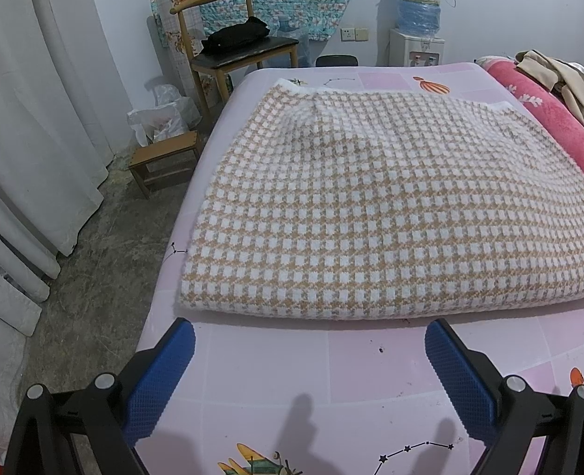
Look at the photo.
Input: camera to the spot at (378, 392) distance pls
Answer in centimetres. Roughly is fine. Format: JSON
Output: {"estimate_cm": 18}
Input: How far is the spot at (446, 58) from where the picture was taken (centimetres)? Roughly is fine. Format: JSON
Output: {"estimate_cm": 141}
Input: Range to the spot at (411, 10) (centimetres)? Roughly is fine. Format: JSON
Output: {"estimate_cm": 116}
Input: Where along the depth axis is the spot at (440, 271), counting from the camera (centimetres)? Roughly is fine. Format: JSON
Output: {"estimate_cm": 19}
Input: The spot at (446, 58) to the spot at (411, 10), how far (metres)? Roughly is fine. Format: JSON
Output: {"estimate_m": 0.44}
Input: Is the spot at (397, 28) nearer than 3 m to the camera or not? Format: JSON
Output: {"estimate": true}
